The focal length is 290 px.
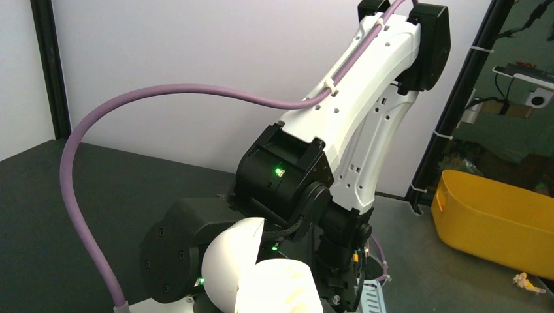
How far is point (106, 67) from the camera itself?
2.404 feet

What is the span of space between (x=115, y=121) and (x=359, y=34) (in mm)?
731

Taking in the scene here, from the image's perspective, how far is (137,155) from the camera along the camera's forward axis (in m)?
0.765

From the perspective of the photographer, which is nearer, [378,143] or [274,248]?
[274,248]

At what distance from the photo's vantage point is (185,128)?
78.1cm

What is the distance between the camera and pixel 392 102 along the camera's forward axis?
1.223 ft

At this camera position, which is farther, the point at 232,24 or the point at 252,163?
the point at 232,24

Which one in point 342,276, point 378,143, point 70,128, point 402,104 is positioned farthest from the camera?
point 70,128

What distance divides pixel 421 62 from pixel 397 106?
6.3 cm

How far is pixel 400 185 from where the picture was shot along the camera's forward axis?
0.802 metres

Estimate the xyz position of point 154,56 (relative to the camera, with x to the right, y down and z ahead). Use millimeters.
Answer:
(-314, -258, 711)

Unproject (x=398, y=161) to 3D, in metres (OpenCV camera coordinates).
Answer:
(0.325, 0.007, 0.772)

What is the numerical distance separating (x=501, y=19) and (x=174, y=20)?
0.723 meters

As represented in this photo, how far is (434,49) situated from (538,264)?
22.06 inches

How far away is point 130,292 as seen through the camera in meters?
0.410

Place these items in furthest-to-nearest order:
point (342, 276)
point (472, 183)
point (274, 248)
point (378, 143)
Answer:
point (472, 183) → point (342, 276) → point (378, 143) → point (274, 248)

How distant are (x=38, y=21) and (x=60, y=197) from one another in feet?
1.444

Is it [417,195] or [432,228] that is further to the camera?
[417,195]

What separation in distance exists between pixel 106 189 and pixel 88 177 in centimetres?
6.8

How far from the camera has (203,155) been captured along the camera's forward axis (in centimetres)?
81.0

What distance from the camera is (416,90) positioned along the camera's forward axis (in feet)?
1.178

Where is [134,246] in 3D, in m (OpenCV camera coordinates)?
(-0.251, 0.151, 0.488)

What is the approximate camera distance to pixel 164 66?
71.9 centimetres
